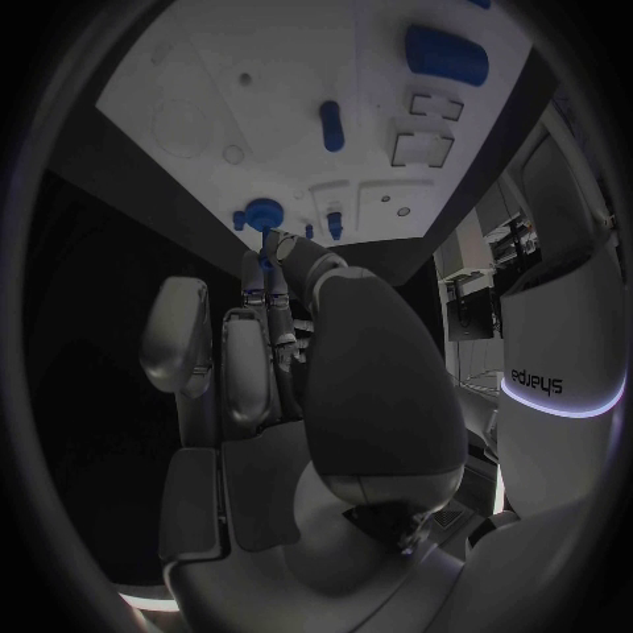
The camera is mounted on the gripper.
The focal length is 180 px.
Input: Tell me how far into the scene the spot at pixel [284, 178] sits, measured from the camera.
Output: About 19.2 cm.
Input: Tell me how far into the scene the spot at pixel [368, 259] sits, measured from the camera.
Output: About 44.7 cm.
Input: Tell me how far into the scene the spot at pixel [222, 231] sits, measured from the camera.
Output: About 27.9 cm.
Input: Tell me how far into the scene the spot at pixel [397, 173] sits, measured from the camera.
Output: About 18.9 cm.
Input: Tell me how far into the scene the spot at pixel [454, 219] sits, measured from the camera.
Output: About 27.4 cm.
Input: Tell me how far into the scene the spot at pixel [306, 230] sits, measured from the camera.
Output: About 27.6 cm.
